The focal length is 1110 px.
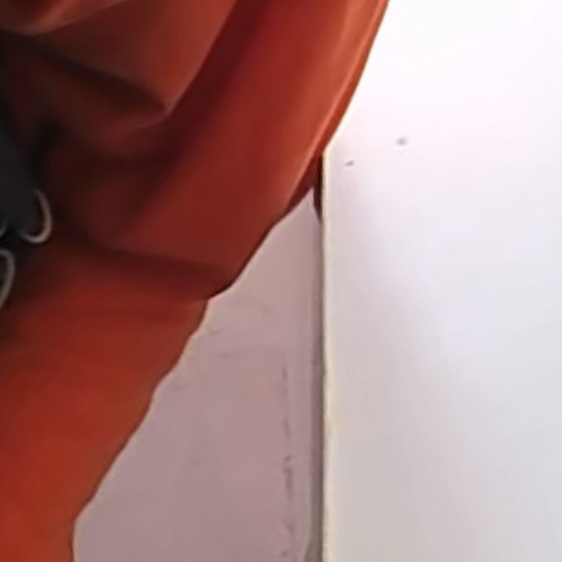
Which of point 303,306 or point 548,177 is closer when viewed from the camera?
point 303,306

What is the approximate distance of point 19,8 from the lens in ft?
0.807

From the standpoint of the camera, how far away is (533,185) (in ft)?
3.728

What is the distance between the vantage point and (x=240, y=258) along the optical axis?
0.323 m

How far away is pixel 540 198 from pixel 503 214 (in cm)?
4.0

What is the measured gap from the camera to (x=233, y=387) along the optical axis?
63.8cm

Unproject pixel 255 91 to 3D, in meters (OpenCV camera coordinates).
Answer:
(-0.007, -0.048, 0.280)

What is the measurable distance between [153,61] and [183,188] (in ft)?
0.136

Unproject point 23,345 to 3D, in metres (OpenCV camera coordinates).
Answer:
(-0.076, 0.019, 0.325)

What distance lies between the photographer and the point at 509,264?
1.093 m

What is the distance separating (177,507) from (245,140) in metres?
0.342

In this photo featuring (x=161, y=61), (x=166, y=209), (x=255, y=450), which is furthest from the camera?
(x=255, y=450)

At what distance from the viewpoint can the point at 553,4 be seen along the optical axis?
1.170 meters

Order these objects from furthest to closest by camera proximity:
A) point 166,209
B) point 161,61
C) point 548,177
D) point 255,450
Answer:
point 548,177, point 255,450, point 166,209, point 161,61

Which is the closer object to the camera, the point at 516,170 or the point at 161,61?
the point at 161,61

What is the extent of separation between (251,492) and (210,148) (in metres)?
0.342

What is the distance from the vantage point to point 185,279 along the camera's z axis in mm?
328

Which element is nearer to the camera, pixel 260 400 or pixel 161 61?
pixel 161 61

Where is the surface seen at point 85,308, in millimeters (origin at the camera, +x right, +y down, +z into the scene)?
(-59, 8, 333)

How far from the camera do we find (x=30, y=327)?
1.071 feet

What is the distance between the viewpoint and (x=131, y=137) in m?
0.297

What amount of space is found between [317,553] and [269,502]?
35.6 cm

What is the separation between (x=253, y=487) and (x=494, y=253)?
1.873ft
